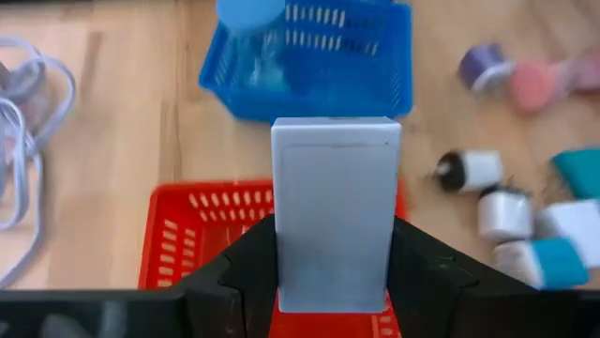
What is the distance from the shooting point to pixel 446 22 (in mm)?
309

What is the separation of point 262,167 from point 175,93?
10.8 cm

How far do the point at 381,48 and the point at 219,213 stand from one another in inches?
7.68

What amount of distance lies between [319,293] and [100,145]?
23.8 centimetres

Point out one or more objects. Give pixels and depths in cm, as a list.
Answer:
- blue cap (251, 19): 17.7 cm
- red tray (202, 239): 21.6 cm
- white rectangular block (335, 202): 8.5 cm

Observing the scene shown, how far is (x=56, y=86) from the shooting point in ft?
0.871

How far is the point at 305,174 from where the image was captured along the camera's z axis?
3.28 inches

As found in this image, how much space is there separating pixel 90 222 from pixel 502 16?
42.9 cm

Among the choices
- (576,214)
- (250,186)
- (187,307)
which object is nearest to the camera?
(187,307)

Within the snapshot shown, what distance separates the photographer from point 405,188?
0.784ft

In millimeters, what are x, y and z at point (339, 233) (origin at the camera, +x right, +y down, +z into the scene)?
(11, 18, 88)

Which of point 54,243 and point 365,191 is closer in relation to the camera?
point 365,191

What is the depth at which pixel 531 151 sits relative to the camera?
0.832 ft

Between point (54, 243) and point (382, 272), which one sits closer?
point (382, 272)

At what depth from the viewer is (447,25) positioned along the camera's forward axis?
308mm

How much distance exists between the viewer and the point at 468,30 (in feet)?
1.002

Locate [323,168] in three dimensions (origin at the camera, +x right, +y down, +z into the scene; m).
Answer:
(0.006, -0.001, 0.082)

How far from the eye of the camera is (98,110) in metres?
0.261
